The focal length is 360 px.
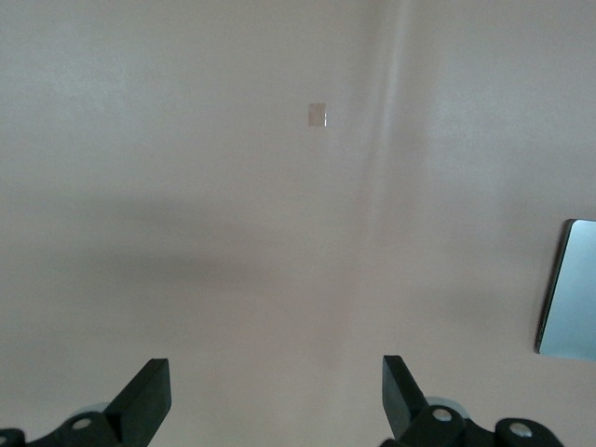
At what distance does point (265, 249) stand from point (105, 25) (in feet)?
1.175

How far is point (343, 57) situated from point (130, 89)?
283 mm

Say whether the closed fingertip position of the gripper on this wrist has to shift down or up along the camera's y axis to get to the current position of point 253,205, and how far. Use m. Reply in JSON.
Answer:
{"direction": "up", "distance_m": 0.093}

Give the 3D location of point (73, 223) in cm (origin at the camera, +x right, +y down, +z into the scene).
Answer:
(-32.6, -0.6, 51.2)

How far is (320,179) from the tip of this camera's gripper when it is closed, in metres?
0.358

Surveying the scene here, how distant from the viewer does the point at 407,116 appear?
0.478 m

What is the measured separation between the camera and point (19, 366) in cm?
55.8

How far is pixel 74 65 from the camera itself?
1.543ft

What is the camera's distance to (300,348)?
546 millimetres

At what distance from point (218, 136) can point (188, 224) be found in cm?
13.1

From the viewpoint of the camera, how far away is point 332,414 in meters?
0.569

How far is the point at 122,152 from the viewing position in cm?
49.2

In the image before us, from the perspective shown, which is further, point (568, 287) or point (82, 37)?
point (568, 287)

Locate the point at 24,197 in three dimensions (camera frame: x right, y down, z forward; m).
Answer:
(-0.391, -0.042, 0.506)

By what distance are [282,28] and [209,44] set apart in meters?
0.096

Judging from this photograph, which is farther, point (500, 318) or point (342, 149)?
point (500, 318)

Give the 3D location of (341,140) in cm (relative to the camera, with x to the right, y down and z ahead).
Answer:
(5.4, -11.8, 48.5)

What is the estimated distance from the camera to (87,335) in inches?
21.51

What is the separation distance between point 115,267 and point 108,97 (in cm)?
23.8

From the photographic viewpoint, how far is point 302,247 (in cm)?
51.5

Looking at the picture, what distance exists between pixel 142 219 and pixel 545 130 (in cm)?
56.6

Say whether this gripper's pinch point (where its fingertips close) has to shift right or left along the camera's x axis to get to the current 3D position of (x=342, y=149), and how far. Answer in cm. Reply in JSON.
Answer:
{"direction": "right", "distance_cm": 6.6}

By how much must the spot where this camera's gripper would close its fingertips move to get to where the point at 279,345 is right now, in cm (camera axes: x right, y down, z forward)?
(-2.2, 11.5, 38.1)

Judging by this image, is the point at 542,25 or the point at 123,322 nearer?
the point at 542,25

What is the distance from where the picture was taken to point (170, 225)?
0.511m
